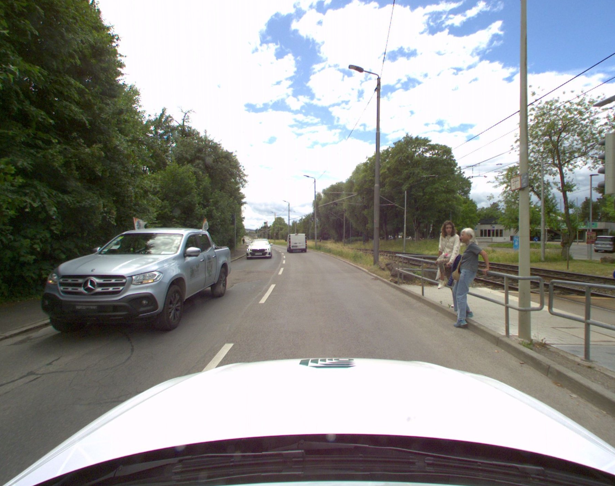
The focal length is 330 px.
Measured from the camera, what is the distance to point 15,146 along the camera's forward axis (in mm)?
7146

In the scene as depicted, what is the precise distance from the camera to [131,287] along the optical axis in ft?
17.0

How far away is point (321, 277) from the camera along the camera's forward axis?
12398 millimetres

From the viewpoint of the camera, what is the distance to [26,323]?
6.23 meters

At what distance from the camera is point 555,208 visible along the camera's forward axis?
23.2m

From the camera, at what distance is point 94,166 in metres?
8.86

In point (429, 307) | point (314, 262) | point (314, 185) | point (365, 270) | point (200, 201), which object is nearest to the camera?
point (429, 307)

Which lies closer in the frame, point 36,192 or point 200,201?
point 36,192

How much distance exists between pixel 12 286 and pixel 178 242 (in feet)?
12.3

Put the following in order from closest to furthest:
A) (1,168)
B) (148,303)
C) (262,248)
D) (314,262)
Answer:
1. (148,303)
2. (1,168)
3. (314,262)
4. (262,248)

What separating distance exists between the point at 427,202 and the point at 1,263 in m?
45.0

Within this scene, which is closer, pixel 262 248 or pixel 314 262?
pixel 314 262

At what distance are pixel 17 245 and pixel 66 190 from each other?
2053 millimetres

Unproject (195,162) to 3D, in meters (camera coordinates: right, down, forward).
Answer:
(-8.98, -6.41, 27.06)

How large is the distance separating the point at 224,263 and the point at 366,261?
390 inches

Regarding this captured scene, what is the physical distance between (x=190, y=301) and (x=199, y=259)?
984mm

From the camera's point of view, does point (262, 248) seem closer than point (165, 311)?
No

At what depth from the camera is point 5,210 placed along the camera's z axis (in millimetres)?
6379

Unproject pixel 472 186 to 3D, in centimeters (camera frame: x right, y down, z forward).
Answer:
(2921, -990, 5712)

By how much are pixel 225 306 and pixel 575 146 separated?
25.1m

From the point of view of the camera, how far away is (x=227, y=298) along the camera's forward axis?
867 cm

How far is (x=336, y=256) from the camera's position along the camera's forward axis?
940 inches

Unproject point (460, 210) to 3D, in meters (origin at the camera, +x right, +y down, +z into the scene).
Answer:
(29.71, -6.15, 62.85)
